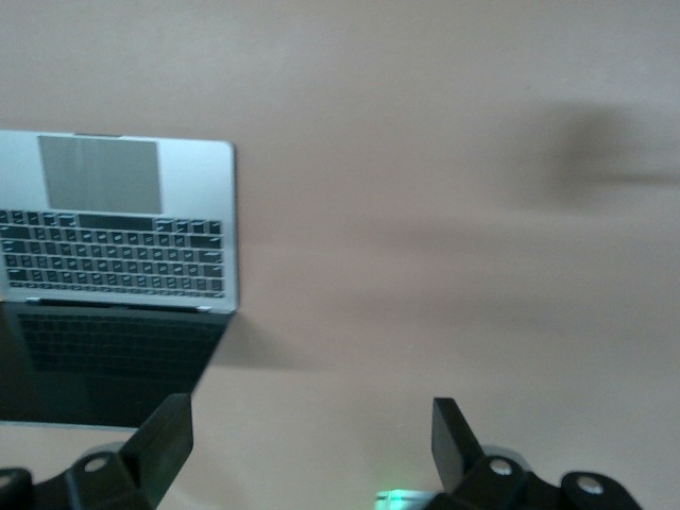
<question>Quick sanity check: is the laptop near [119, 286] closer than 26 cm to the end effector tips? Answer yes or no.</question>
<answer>no</answer>
